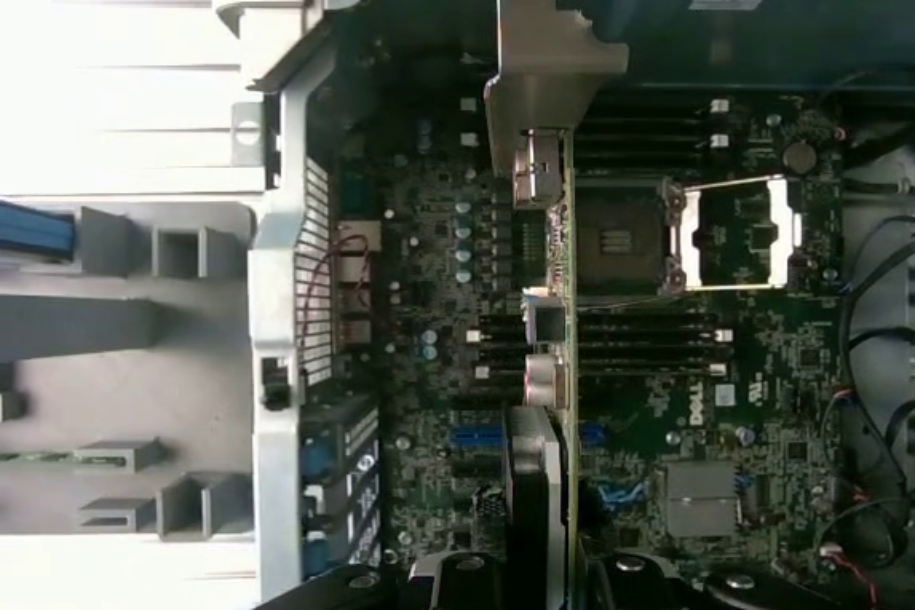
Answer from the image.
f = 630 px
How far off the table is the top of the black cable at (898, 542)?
Around 3.0 centimetres

